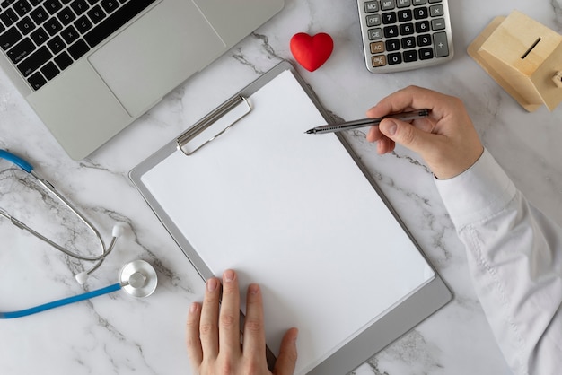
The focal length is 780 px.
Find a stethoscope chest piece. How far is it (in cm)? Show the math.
Location: (138, 278)
Edges: (121, 268), (155, 289)
Apparent size = √((155 - 121)² + (289 - 268)²) = 40 px
Real size ≈ 4.6 cm
Depth = focal length · real size / apparent size = 780 · 4.6 / 40 = 89.7 cm
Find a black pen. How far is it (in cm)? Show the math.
Location: (368, 122)
Edges: (304, 132), (428, 112)
Apparent size = √((428 - 304)² + (132 - 112)²) = 126 px
Real size ≈ 13.6 cm
Depth = focal length · real size / apparent size = 780 · 13.6 / 126 = 84.2 cm
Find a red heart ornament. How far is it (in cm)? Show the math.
Location: (311, 49)
Edges: (291, 50), (333, 48)
Apparent size = √((333 - 291)² + (50 - 48)²) = 42 px
Real size ≈ 4.7 cm
Depth = focal length · real size / apparent size = 780 · 4.7 / 42 = 87.3 cm
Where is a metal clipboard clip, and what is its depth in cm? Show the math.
Location: (214, 125)
Edges: (179, 149), (248, 100)
Apparent size = √((248 - 179)² + (149 - 100)²) = 85 px
Real size ≈ 9.6 cm
Depth = focal length · real size / apparent size = 780 · 9.6 / 85 = 88.1 cm
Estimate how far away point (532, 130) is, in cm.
90.0
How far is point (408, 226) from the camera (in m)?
0.904
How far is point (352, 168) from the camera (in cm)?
89.0
